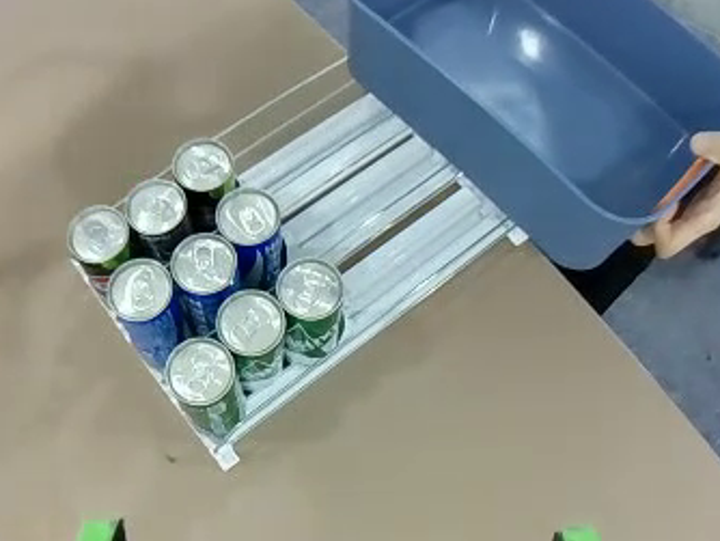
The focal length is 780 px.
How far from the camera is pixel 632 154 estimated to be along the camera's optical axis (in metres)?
0.599

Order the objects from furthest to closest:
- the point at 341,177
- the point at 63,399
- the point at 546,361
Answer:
1. the point at 341,177
2. the point at 546,361
3. the point at 63,399

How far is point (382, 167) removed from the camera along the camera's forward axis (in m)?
0.790

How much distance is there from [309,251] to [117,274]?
218mm

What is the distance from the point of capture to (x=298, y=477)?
669 millimetres

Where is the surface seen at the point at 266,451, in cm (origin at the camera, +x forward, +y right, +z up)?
(67.6, -8.3, -16.1)

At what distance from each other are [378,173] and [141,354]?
0.301m

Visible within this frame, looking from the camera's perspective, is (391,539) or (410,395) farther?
(410,395)

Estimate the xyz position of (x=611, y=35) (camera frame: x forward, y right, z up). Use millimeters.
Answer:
(601, 208, 196)

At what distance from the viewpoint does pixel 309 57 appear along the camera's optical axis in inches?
33.30

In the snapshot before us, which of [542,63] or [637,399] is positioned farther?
[637,399]

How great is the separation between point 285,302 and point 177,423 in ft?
0.607

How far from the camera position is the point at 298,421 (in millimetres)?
689

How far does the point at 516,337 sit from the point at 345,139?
0.267m

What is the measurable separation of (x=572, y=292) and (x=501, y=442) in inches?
6.77

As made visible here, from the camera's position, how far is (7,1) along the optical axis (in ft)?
2.809

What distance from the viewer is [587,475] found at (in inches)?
27.11

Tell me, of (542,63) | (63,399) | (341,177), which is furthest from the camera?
(341,177)

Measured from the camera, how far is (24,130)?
0.786 m

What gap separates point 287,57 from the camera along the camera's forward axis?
844mm

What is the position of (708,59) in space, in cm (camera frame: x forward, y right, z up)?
(53.6, 26.4, 16.3)

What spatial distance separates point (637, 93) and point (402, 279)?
28.0 centimetres

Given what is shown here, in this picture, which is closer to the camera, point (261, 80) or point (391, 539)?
point (391, 539)
